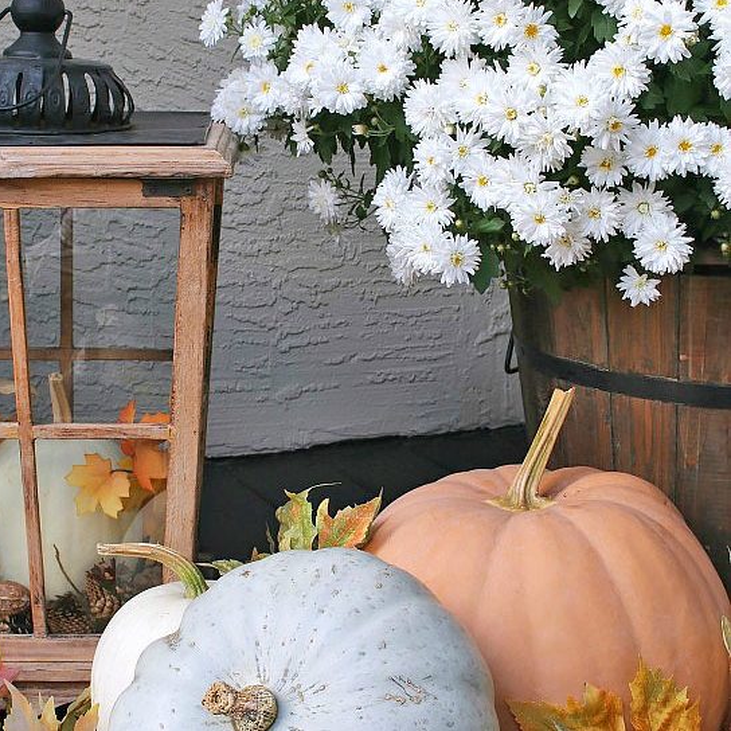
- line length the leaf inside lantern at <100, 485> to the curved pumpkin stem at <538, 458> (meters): 0.4
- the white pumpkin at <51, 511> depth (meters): 1.4
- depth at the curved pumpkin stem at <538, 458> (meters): 1.4
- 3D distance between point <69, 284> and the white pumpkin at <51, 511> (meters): 0.2
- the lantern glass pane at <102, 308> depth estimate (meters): 1.4
